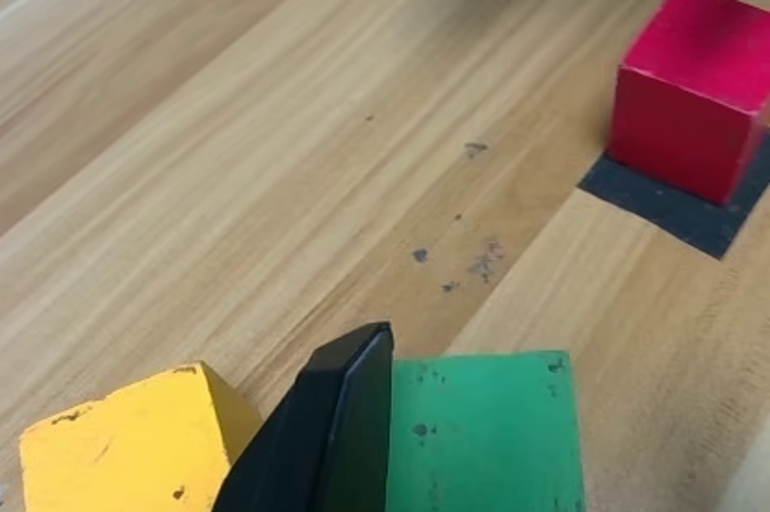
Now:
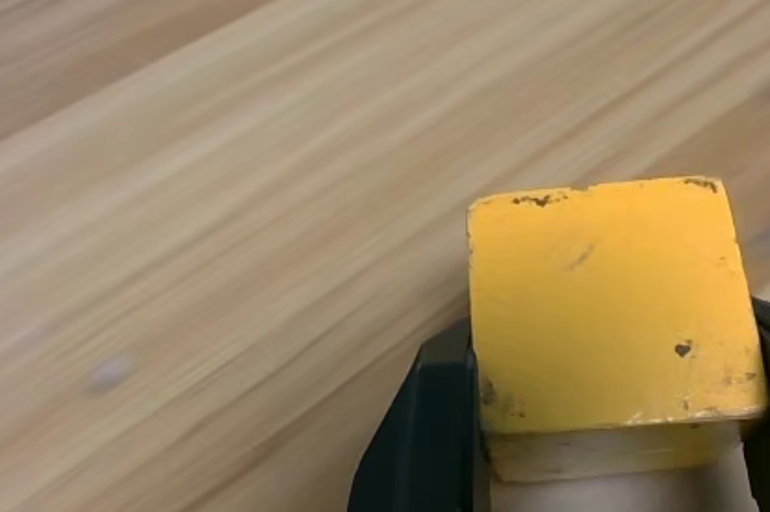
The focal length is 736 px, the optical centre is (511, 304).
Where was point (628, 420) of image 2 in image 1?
moved
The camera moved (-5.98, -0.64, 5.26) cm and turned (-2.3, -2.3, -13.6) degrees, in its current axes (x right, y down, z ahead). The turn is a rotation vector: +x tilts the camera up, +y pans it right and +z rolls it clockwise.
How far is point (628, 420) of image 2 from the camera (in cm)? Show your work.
Same point in image 1: it moved, so can't triangulate
Depth by eye ~ 10.1 cm
